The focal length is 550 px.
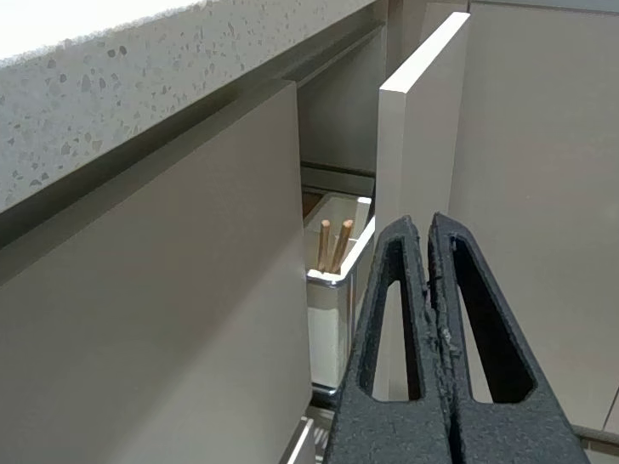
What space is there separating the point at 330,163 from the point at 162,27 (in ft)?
1.804

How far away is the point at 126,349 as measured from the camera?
10.46 inches

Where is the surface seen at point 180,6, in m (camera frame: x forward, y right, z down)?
(0.222, -0.049, -0.086)

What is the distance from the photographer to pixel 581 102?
0.672 metres

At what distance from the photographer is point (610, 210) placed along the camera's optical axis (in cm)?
72.5

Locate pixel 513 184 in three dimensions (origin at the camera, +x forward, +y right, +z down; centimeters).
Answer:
(76.1, 29.0, -6.7)

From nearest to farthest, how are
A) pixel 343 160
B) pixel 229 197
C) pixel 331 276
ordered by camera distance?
pixel 229 197 → pixel 331 276 → pixel 343 160

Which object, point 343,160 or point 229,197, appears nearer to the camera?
point 229,197

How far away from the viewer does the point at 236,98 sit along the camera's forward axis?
35.6 cm

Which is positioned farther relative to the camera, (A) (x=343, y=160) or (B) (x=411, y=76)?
(A) (x=343, y=160)

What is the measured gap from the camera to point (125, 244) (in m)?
0.251

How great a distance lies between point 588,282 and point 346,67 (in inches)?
18.89

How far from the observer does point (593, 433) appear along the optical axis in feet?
3.194

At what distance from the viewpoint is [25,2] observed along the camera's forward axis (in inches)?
8.50

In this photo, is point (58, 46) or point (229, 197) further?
point (229, 197)

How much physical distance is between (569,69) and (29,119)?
0.656 metres

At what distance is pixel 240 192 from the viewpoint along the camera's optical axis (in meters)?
0.345

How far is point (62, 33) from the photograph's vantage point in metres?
0.177

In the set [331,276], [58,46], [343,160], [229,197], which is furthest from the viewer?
[343,160]

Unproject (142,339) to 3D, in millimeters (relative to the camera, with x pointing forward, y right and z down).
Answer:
(276, -80, 53)

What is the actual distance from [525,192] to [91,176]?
2.136ft

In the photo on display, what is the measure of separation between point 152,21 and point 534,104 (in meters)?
0.606

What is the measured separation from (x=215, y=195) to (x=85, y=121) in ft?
0.437
